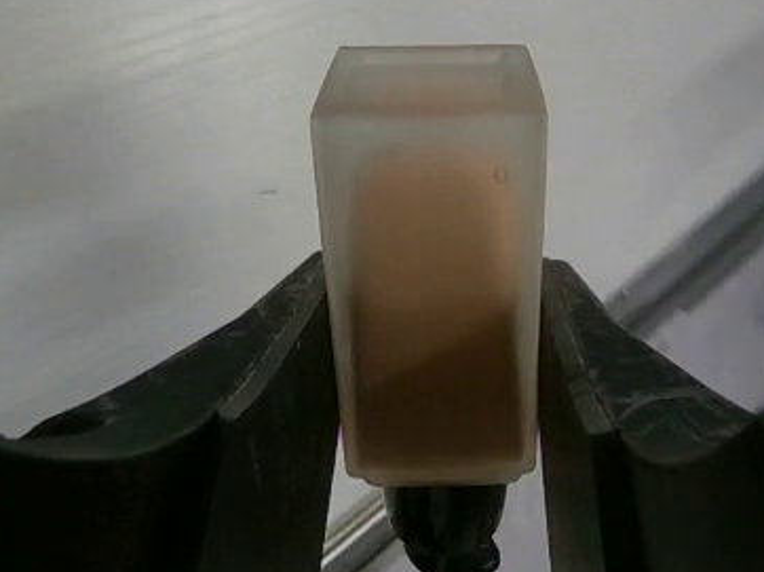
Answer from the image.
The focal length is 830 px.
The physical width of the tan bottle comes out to 0.031 m.
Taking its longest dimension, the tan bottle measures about 0.072 m.
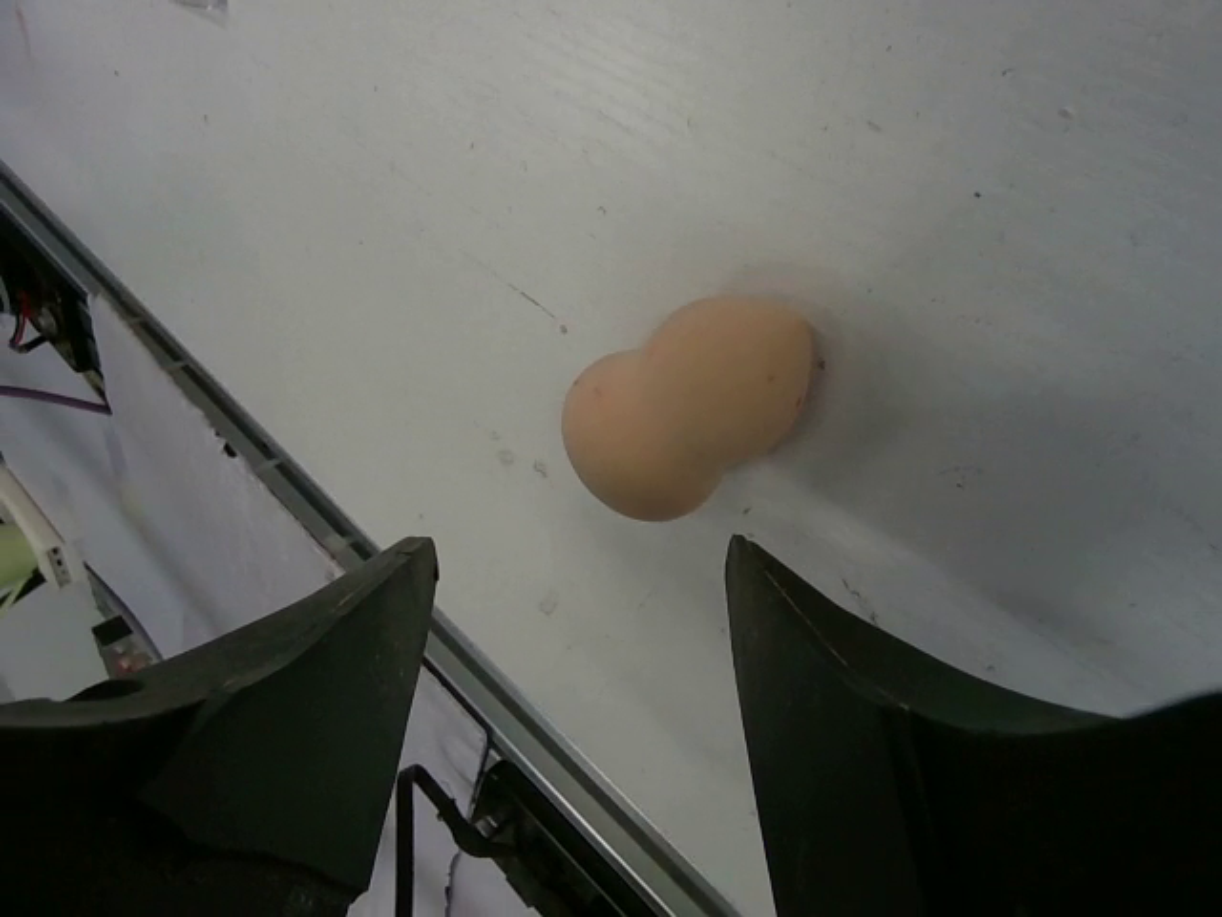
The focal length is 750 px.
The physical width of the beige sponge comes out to 0.031 m.
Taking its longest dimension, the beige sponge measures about 0.056 m.
